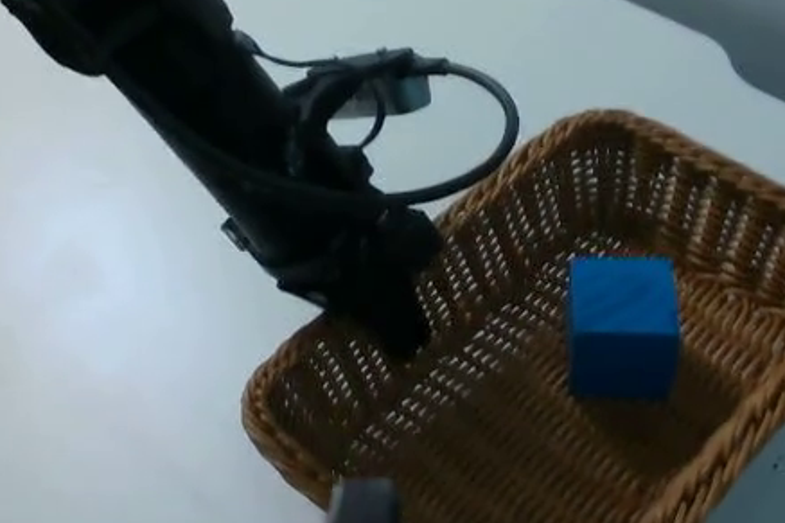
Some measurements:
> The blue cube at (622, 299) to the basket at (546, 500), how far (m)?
A straight line from the blue cube at (622, 299) to the basket at (546, 500) would be 0.108 m long.
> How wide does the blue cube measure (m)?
From the image, the width of the blue cube is estimated at 0.053 m.
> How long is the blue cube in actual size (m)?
The span of the blue cube along its longest direction is 0.074 m.
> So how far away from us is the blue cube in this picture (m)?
The blue cube appears at a camera distance of 0.558 m.
